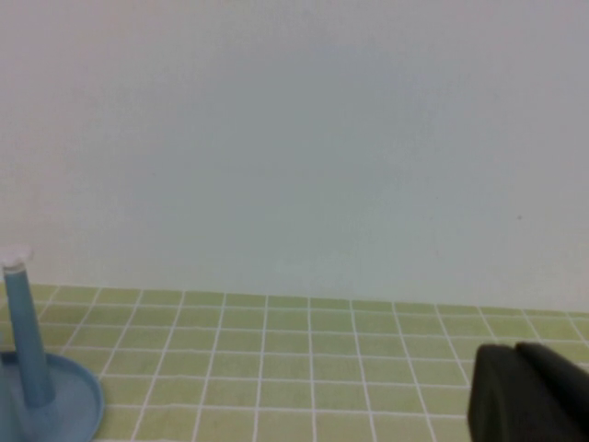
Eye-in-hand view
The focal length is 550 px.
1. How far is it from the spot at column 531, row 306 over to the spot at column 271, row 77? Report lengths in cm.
My estimate is 38.2 cm.
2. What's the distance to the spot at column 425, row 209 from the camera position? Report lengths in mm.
Somewhere near 577 mm.
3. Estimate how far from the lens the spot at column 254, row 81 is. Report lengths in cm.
It's about 52.2 cm away.
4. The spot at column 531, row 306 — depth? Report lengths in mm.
The depth is 626 mm.
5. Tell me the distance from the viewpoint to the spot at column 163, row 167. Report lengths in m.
Roughly 0.564 m from the viewpoint.
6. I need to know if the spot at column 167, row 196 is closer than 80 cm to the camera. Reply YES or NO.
YES
